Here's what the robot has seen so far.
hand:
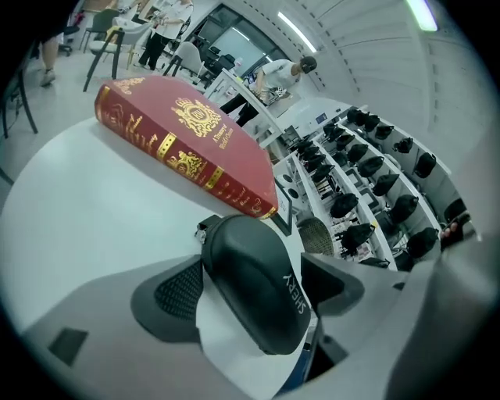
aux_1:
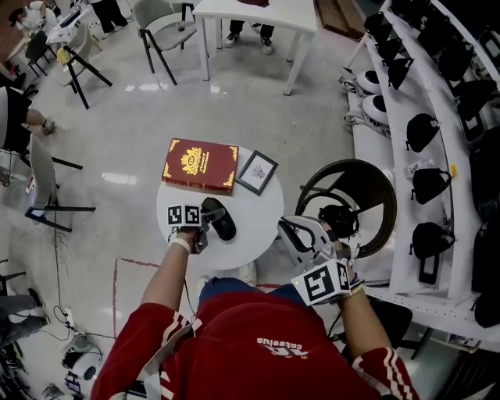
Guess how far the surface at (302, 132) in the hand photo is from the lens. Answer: 4.16 m
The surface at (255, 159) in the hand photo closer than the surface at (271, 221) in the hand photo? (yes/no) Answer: yes
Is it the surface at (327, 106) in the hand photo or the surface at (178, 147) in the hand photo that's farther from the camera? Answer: the surface at (327, 106) in the hand photo
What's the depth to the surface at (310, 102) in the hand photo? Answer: 3.25 m
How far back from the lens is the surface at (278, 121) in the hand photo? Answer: 3.69 m
